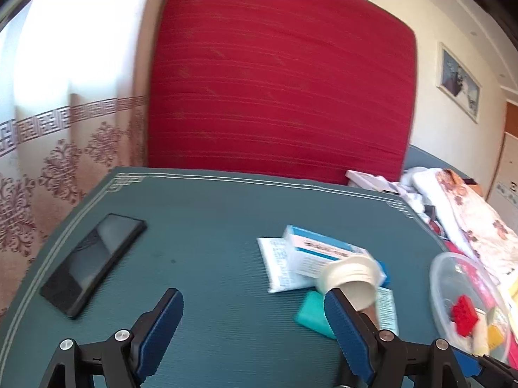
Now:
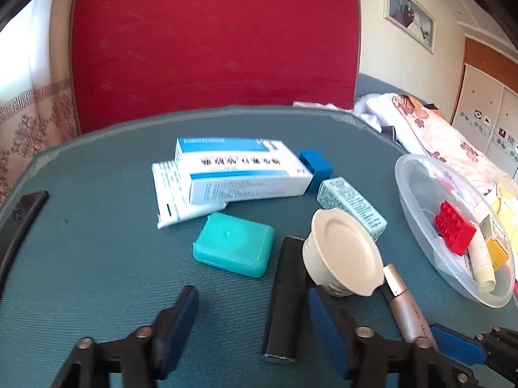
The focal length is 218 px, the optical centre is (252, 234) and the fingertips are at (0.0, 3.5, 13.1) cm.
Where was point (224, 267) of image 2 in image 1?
[315, 330]
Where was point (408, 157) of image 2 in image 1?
[443, 255]
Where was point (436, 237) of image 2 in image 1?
[449, 322]
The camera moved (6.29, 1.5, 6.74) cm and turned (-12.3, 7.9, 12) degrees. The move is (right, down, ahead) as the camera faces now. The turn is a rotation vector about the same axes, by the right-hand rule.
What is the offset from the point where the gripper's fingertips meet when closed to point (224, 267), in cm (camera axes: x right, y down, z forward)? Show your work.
Same point in image 1: (315, 330)
Lens distortion: too large to triangulate
Estimated depth ≈ 13.5 cm
Right of the camera = (x − centre x) × depth / focal length = (224 − 252) × 13.5 / 218 = -1.7 cm
Down from the camera = (y − centre y) × depth / focal length = (267 − 234) × 13.5 / 218 = 2.0 cm
Offset = (right, down, depth) − fingertips = (-1.7, 2.0, 13.5) − (0.0, 3.5, 13.1) = (-1.7, -1.5, 0.4) cm
If I closed now, would that point be between the fingertips? maybe
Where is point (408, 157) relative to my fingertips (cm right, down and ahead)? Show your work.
Same point in image 1: (443, 255)
Lens distortion: too large to triangulate
Estimated depth ≈ 21.1 cm
Right of the camera ≈ 19.9 cm
Down from the camera ≈ -9.9 cm
Offset = (right, down, depth) − fingertips = (19.9, -9.9, 21.1) − (0.0, 3.5, 13.1) = (19.9, -13.4, 8.0) cm
If I closed now, would that point be between the fingertips? no
